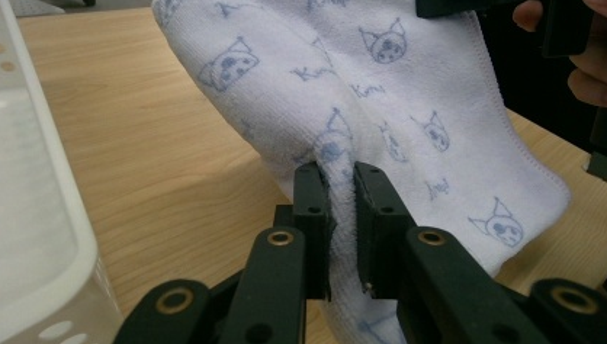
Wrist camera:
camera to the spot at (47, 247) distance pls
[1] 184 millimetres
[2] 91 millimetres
1
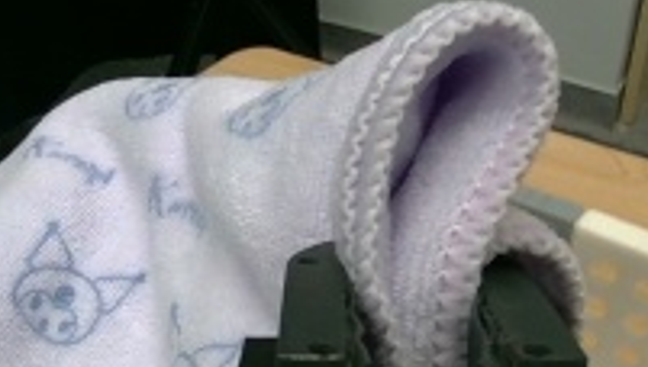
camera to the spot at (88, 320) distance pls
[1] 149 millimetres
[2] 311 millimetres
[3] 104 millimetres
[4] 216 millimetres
1
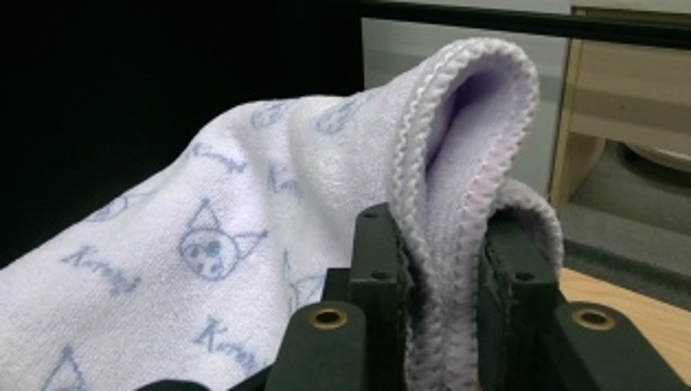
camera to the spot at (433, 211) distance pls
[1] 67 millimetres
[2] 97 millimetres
2
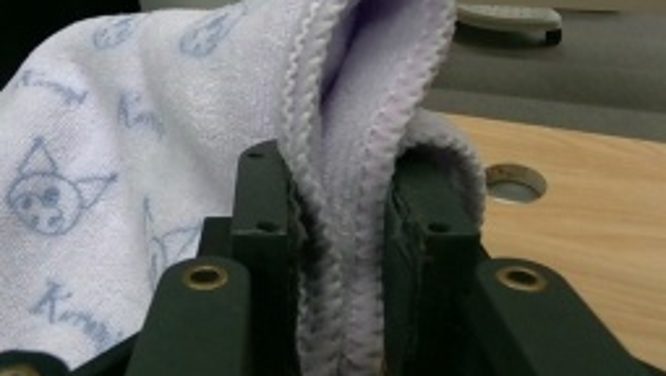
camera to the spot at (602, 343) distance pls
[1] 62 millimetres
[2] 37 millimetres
1
